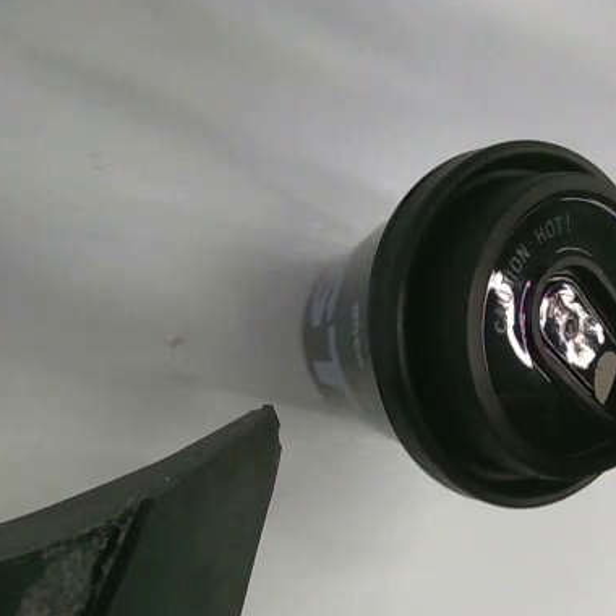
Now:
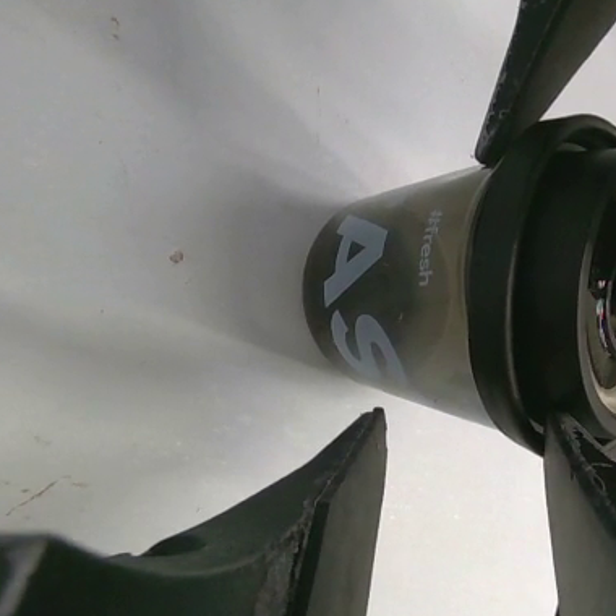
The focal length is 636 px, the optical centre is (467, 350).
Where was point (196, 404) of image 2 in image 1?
hidden
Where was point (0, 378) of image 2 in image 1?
[35, 465]
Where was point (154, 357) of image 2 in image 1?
[165, 430]
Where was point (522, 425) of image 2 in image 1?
moved
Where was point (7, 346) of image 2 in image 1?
[36, 438]
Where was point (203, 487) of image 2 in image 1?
hidden
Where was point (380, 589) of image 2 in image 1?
out of view
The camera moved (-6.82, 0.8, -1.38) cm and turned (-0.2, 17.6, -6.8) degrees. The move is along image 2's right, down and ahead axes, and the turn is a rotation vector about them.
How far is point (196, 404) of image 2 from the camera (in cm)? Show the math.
Same point in image 1: hidden, so can't triangulate
Estimated depth ~ 18.7 cm
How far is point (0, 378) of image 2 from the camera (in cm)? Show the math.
Same point in image 1: (35, 465)
Lens distortion: too large to triangulate
Estimated depth ~ 15.2 cm
